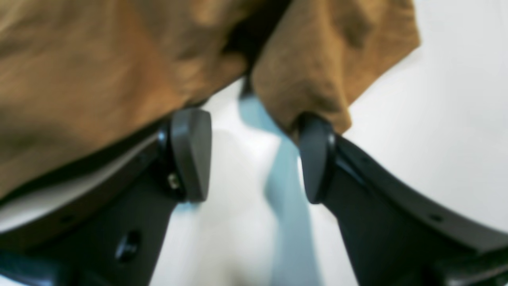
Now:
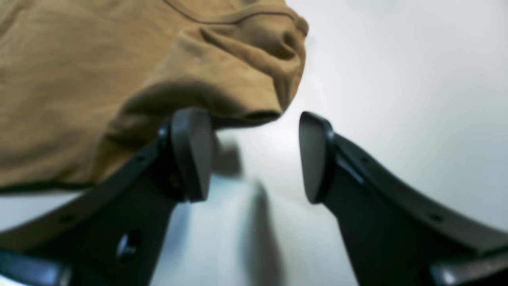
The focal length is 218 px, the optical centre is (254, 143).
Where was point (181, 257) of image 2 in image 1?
out of view
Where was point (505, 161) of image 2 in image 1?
out of view
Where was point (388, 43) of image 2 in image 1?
out of view
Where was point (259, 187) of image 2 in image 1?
out of view
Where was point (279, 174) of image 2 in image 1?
out of view
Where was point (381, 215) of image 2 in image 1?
on the gripper
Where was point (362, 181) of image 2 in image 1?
on the gripper
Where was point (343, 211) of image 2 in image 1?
on the gripper
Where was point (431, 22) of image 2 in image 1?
out of view
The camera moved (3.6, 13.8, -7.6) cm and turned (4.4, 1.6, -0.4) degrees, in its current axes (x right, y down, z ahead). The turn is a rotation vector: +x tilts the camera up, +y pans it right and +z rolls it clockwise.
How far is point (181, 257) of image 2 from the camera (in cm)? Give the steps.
Match in image 1: out of view, so can't triangulate
Estimated depth ≈ 13.0 cm
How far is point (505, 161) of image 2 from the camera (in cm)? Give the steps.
Match in image 1: out of view, so can't triangulate
Estimated depth ≈ 18.7 cm
